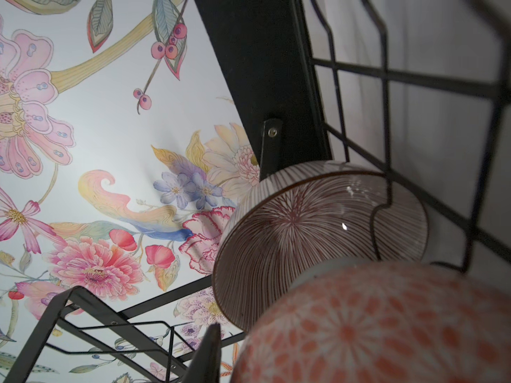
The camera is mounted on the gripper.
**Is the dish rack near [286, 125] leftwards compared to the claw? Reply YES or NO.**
NO

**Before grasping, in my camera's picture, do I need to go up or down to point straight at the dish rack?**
up

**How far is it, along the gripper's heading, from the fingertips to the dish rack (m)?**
0.082 meters

